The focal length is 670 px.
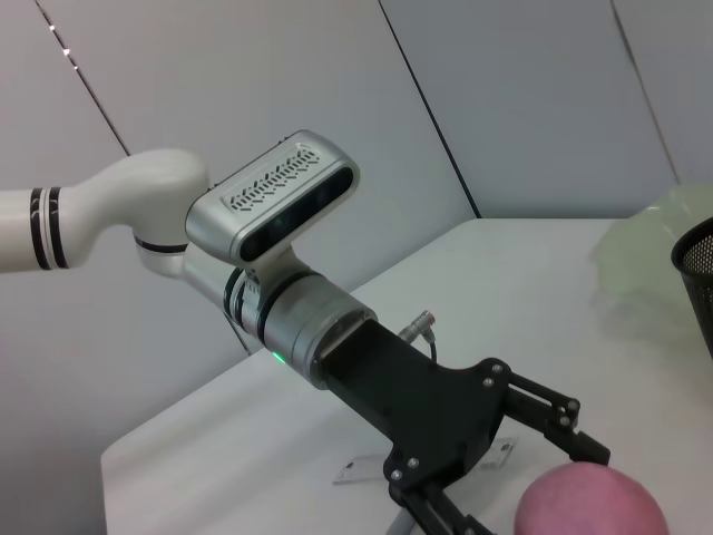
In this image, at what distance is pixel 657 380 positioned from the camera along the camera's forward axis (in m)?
0.443

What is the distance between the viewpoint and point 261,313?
1.324 feet

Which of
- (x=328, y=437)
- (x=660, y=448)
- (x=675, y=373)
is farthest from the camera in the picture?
(x=328, y=437)

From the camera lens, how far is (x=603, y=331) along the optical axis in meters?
0.533

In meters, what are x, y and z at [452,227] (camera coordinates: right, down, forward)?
(0.133, -0.062, 1.012)

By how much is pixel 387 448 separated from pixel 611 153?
1.320 feet

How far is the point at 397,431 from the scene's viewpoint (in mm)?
325

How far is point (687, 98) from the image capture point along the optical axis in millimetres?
595

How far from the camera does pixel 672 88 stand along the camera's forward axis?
60.4 centimetres

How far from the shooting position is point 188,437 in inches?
29.03

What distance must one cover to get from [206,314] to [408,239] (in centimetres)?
31.1

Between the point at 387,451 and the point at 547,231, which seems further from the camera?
the point at 547,231

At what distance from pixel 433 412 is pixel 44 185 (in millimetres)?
643

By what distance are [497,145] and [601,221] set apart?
0.630 feet

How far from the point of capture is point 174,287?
86.7 centimetres

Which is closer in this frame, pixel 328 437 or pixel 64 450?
pixel 328 437

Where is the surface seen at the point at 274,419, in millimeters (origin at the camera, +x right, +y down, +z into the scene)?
(-89, 150, 672)

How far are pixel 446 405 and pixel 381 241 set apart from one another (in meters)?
0.658

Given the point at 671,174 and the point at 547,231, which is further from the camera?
the point at 547,231

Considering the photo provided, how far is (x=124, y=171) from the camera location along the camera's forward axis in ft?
1.501

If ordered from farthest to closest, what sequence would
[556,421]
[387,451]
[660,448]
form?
[387,451]
[660,448]
[556,421]

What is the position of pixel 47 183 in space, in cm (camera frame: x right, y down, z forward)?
(-37.1, -10.0, 79.8)

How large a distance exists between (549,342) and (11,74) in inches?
25.83
